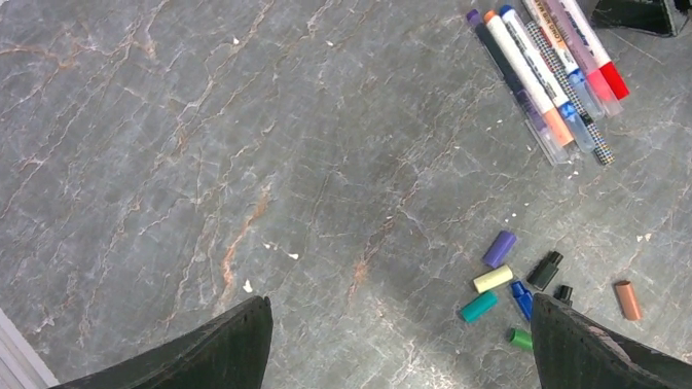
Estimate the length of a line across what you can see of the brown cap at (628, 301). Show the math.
True size ≈ 3.4 cm
Edge pixels: (621, 281), (635, 321)
Size in the image = √((635 - 621)² + (321 - 281)²) = 42 px
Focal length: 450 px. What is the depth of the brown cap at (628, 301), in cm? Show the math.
Depth = focal length × true size / size in the image = 450 × 3.4 / 42 = 36.4 cm
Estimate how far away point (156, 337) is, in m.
0.377
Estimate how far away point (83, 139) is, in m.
0.375
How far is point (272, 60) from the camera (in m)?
0.368
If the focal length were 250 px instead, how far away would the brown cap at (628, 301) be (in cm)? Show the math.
Depth = focal length × true size / size in the image = 250 × 3.4 / 42 = 20.2 cm
